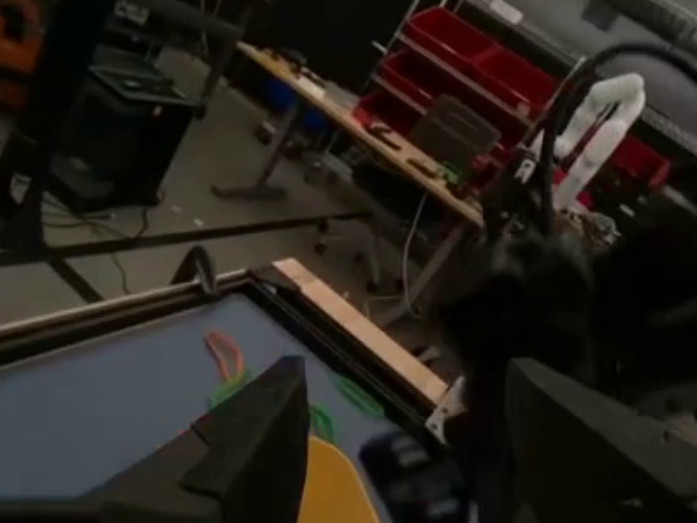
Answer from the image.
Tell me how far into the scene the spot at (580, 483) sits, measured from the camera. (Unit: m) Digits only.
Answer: 0.076
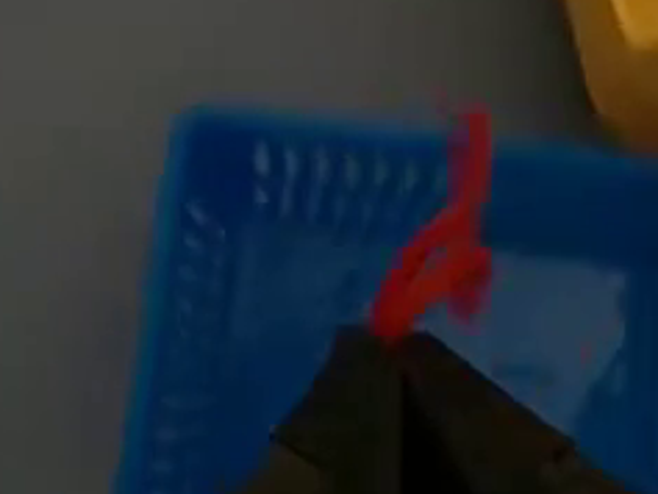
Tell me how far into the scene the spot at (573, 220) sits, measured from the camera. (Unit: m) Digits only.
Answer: 0.228
